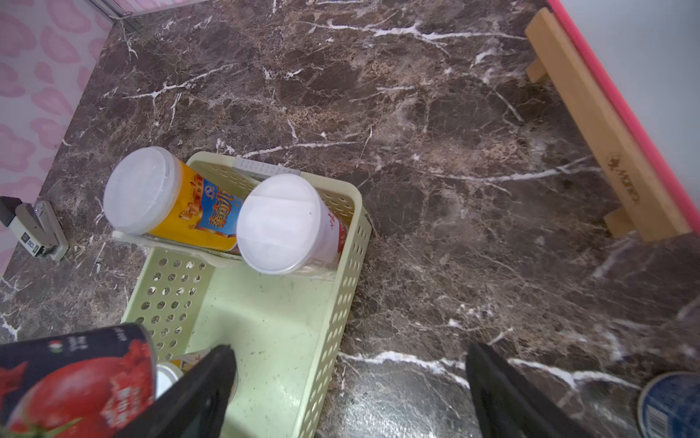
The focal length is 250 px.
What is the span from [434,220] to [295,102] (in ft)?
0.810

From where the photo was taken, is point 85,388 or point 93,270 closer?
point 85,388

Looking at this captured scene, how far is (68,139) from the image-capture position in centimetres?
52.6

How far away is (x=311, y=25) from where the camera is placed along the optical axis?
14.80 inches

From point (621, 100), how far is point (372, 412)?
0.314 meters

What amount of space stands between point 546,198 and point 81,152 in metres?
0.784

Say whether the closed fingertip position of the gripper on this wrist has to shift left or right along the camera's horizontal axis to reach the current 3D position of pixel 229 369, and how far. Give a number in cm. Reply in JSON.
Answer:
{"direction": "left", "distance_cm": 4.5}

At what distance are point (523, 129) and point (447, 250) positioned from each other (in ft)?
0.454

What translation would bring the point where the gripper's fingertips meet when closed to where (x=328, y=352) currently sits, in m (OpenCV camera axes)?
(-0.016, 0.052, 0.109)

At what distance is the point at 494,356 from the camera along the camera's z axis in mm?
84

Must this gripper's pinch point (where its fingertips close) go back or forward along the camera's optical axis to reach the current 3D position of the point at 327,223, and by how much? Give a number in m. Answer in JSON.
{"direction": "forward", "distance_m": 0.074}

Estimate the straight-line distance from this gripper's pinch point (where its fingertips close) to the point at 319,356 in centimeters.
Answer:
9.5

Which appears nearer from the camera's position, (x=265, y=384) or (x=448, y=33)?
(x=265, y=384)

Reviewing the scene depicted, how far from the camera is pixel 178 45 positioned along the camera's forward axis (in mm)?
478

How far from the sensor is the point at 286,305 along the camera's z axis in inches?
11.07

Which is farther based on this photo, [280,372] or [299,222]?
[280,372]

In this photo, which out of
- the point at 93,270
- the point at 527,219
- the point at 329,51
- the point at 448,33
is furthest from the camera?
the point at 93,270

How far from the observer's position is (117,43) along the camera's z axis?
1.828ft

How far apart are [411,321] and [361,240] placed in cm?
8.9

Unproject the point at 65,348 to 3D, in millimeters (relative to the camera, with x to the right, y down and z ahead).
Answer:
(-158, 67, 137)

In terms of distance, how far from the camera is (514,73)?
264mm

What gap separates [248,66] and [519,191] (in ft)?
1.380

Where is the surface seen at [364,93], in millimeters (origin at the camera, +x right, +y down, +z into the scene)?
(23, -152, 318)

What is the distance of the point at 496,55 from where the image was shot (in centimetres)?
27.5

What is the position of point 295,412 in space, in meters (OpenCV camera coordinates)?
(-0.053, 0.185, 0.251)

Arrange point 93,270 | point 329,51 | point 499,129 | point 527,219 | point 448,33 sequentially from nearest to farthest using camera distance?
point 527,219 < point 499,129 < point 448,33 < point 329,51 < point 93,270

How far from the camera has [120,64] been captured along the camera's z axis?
0.533m
